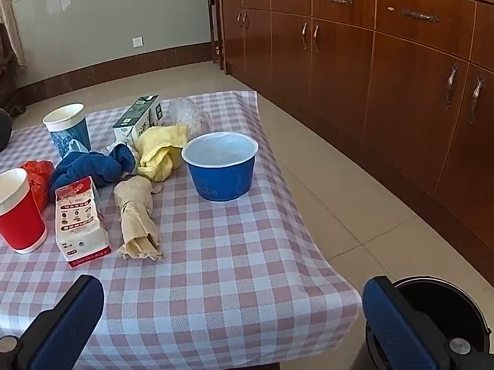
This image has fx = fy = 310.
The camera sees the long wooden sideboard at (469, 98) at a depth of 24.6 inches.
Width-wise, the blue bowl at (213, 178) comes in at 2.8 inches.
Between the blue bowl at (213, 178) and the blue cup at (64, 123), the object deeper in the scene is the blue cup.
